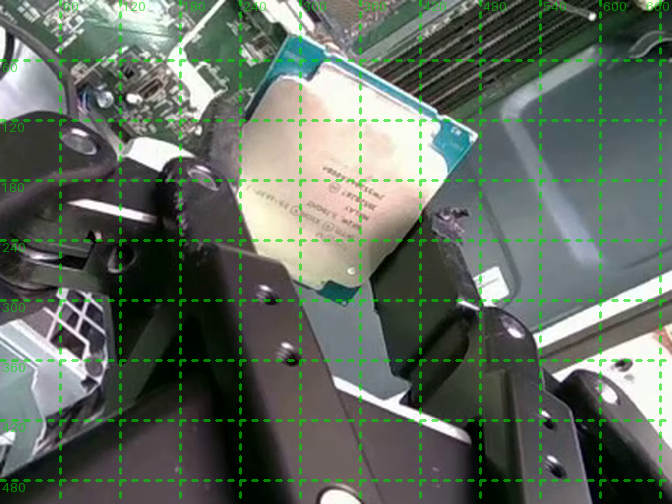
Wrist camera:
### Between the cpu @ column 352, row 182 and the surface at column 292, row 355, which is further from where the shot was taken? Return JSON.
{"answer": "cpu @ column 352, row 182"}

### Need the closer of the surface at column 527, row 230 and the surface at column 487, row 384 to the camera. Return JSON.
{"answer": "surface at column 487, row 384"}

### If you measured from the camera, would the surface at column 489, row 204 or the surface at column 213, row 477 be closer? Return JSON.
{"answer": "surface at column 213, row 477"}

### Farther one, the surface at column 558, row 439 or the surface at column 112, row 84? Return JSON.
{"answer": "surface at column 112, row 84"}

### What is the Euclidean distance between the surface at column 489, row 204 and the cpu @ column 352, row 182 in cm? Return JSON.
{"answer_cm": 15.2}

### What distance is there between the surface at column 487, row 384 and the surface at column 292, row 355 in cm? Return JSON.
{"answer_cm": 3.9}

